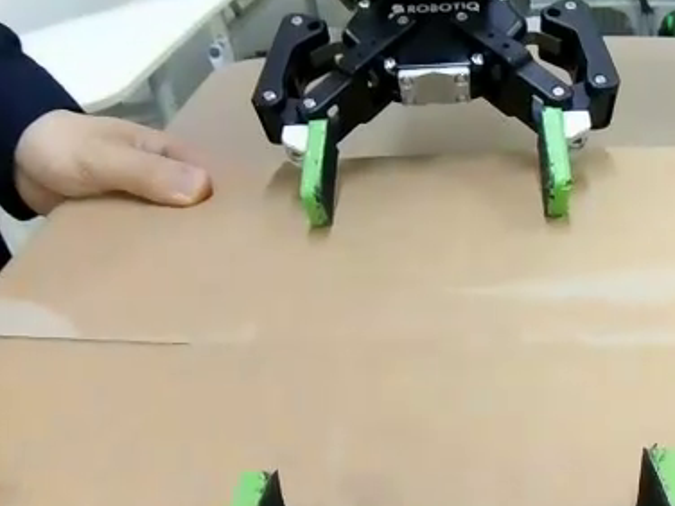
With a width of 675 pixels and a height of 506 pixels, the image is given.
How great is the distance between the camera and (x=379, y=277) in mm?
226

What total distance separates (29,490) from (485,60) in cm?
23.3

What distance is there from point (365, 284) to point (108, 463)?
103 mm

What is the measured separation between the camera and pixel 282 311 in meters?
0.22

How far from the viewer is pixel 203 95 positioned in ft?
2.27

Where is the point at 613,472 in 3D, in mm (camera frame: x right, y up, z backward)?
(65, -53, -140)

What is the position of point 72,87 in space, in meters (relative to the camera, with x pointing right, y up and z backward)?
(-0.372, 0.231, -0.842)

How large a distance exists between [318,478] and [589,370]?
0.08 m

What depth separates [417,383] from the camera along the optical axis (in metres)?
0.18

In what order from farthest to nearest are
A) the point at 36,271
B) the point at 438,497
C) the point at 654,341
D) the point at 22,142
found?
the point at 22,142
the point at 36,271
the point at 654,341
the point at 438,497

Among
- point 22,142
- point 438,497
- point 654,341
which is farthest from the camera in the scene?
point 22,142

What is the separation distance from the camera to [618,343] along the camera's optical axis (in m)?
0.18

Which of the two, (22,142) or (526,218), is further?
(22,142)

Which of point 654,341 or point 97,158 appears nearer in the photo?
point 654,341

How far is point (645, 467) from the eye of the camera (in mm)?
121

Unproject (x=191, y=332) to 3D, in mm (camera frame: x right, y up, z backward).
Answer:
(-50, -27, -218)

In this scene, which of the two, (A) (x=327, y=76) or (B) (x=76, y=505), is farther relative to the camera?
(A) (x=327, y=76)

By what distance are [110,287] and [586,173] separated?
7.86 inches

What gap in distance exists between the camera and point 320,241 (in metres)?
0.25

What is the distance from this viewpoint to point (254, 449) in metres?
0.17

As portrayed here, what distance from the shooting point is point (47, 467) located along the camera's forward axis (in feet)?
0.59

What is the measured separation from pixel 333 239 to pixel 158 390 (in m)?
0.09

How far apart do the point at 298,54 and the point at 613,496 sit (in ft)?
0.72
